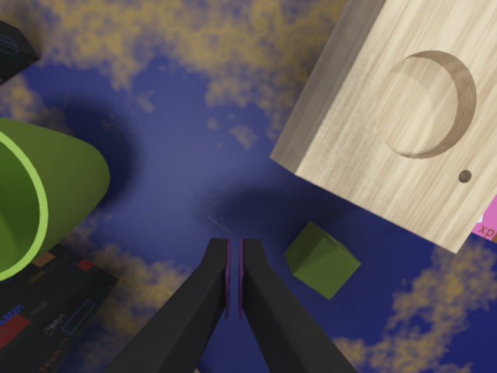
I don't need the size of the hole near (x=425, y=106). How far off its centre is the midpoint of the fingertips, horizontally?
95 mm
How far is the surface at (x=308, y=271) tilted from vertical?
90 degrees
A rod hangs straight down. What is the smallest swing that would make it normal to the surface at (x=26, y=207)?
78 degrees
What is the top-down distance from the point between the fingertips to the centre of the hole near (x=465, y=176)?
97 mm
